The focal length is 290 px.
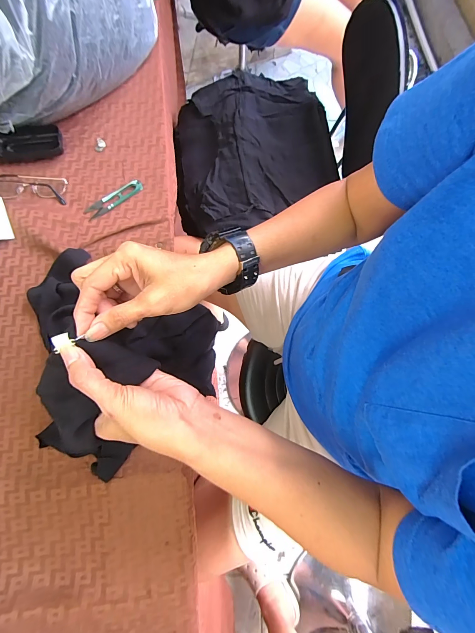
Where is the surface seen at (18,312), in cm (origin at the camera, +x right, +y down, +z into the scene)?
(-33.0, -0.9, 42.2)

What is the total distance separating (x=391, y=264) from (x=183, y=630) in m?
0.451

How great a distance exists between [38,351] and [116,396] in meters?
0.267

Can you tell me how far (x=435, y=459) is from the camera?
0.729ft

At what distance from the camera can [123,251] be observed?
0.236m

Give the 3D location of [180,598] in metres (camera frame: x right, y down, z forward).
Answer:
(-0.066, 0.322, 0.346)

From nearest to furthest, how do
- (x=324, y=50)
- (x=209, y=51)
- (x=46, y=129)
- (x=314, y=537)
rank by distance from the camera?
(x=314, y=537) → (x=46, y=129) → (x=324, y=50) → (x=209, y=51)

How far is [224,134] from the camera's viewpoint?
580 mm

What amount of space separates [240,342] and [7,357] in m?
0.752

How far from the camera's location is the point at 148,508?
1.187ft

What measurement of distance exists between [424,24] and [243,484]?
2116 millimetres

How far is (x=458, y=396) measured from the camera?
0.705 ft

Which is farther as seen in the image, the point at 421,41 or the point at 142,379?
the point at 421,41

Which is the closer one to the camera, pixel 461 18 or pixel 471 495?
pixel 471 495

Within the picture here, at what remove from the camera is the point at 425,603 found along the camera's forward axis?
0.220 metres

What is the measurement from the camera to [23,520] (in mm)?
367

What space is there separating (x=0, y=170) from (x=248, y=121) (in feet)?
1.541

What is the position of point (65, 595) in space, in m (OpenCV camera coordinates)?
(-0.201, 0.323, 0.348)

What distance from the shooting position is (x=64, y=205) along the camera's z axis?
45.4cm

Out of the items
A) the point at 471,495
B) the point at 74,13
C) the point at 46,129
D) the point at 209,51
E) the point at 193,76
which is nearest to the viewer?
the point at 471,495

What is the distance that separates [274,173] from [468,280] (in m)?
0.454

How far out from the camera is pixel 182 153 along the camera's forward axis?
2.032 feet

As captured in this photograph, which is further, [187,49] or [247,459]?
[187,49]
